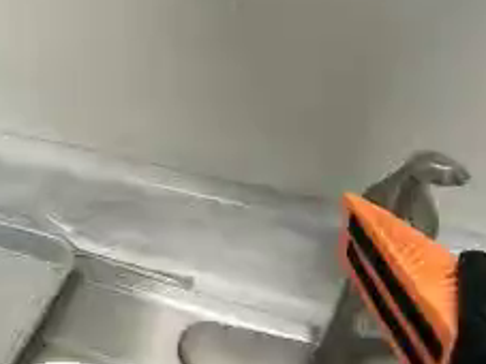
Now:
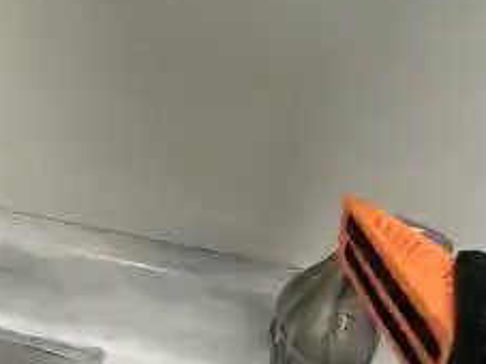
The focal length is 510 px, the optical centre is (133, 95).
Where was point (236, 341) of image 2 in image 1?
[306, 265]
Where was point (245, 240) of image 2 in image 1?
[318, 183]
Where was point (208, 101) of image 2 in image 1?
[297, 61]
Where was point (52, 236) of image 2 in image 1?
[153, 176]
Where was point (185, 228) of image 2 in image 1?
[267, 171]
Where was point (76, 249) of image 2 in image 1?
[173, 187]
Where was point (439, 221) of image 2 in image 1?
out of view
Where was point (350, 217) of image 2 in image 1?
on the gripper
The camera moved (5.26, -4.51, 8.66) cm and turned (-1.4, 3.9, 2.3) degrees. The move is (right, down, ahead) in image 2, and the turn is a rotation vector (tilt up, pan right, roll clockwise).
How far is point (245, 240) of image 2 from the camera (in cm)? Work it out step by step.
In image 1: (318, 183)
Lens distortion: small
Without the rotation = (318, 183) rotated by (1.4, -3.9, -2.3) degrees = (282, 162)
Shift in y = 162 − 240 = -78 px
Pixels from centre = 162 − 95 = 67 px
Depth = (focal length × move down − pixels from centre × move ahead) ÷ shift = (510 × (-4.51) − 67 × 8.66) ÷ (-78) = (-2300.1 − 580.22) ÷ (-78) = -2880.32 ÷ (-78) = 36.9 cm
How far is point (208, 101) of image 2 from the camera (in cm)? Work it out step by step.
In image 1: (297, 61)
Lens distortion: small
Without the rotation = (297, 61) rotated by (1.4, -3.9, -2.3) degrees = (258, 43)
Shift in y = 43 − 101 = -58 px
Pixels from centre = 43 − 95 = -52 px
Depth = (focal length × move down − pixels from centre × move ahead) ÷ shift = (510 × (-4.51) − (-52) × 8.66) ÷ (-58) = (-2300.1 − (-450.32)) ÷ (-58) = -1849.78 ÷ (-58) = 31.9 cm
